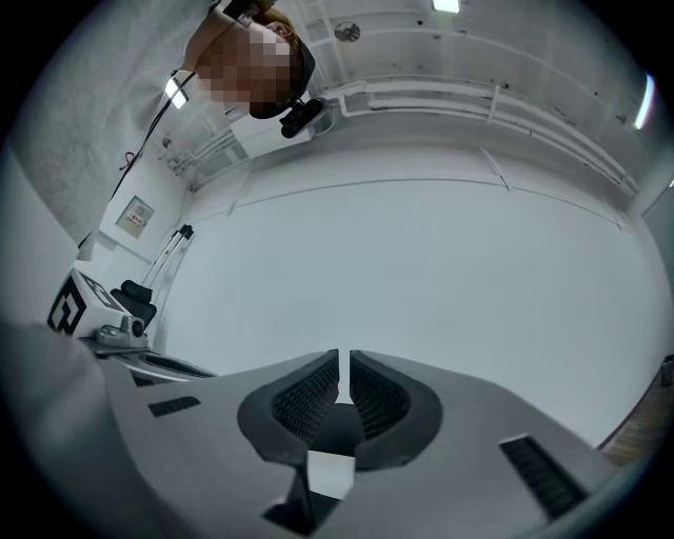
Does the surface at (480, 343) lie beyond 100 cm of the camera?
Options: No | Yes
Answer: No
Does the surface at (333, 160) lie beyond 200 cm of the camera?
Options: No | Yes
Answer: No
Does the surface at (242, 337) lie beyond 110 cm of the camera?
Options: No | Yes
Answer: No
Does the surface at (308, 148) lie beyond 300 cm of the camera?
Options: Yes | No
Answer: No
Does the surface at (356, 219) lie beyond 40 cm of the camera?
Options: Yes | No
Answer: Yes
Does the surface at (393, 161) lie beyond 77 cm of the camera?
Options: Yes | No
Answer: Yes
